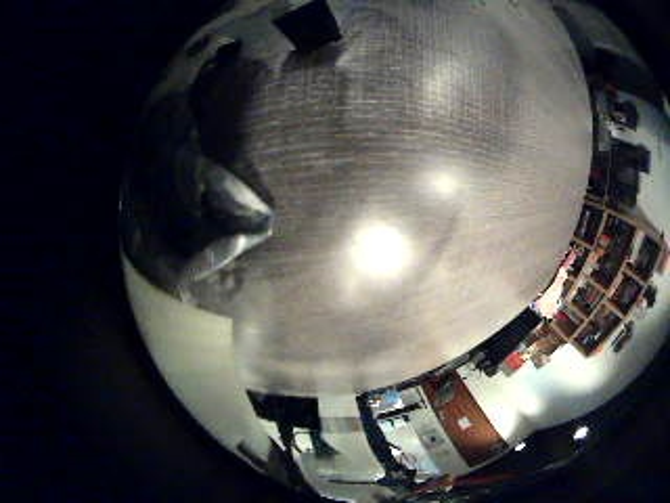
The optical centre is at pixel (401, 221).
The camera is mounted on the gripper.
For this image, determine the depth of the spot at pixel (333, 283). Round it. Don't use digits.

eight centimetres

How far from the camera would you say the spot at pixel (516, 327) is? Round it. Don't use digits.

one hundred fifty-eight centimetres

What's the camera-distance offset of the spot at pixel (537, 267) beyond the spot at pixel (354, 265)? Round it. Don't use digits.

ten centimetres

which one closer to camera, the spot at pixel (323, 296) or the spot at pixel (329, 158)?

the spot at pixel (329, 158)

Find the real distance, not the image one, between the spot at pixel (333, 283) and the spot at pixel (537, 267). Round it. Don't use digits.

twenty-five centimetres

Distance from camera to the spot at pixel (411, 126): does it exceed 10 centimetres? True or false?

false

